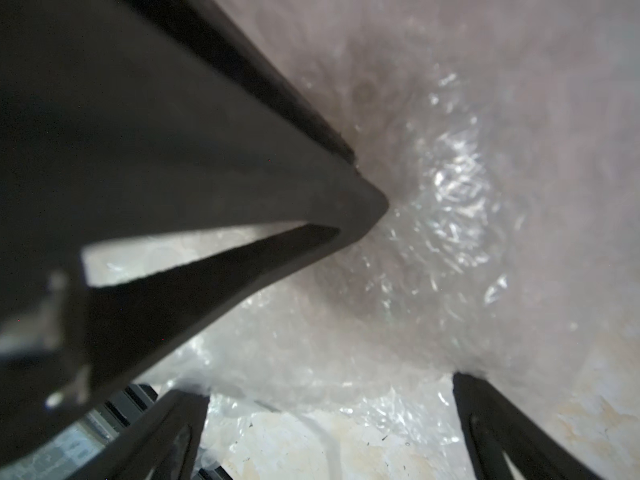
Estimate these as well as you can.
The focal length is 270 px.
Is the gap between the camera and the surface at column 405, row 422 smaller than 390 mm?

Yes.

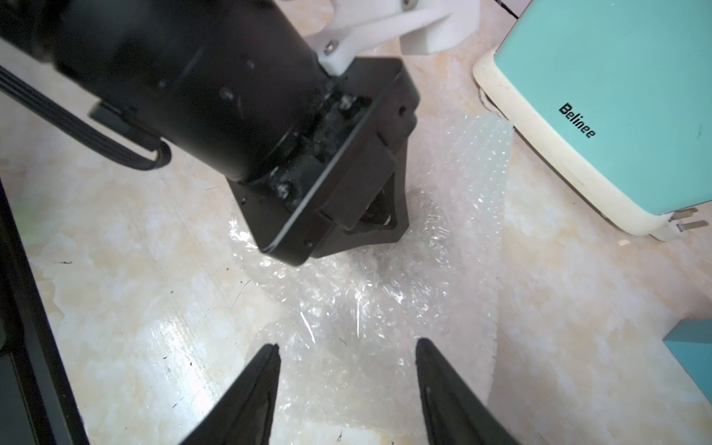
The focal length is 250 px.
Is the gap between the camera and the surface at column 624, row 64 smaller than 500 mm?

Yes.

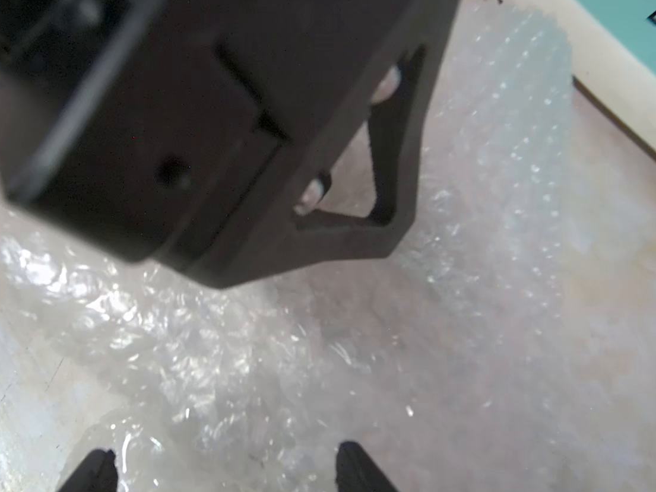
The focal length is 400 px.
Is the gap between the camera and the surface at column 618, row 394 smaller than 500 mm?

Yes.

